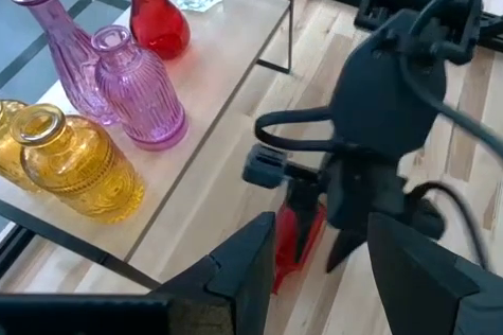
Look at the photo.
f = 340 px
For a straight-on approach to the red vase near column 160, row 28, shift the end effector 167 mm to the left and 73 mm up.
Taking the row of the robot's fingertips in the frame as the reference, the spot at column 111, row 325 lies below it.
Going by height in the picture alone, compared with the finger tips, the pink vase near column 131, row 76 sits higher.
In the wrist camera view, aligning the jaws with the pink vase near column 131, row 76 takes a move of 155 mm to the left and 29 mm up.
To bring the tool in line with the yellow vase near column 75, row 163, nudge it left.
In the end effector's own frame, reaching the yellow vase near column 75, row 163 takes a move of 173 mm to the left, 27 mm down and 140 mm forward.
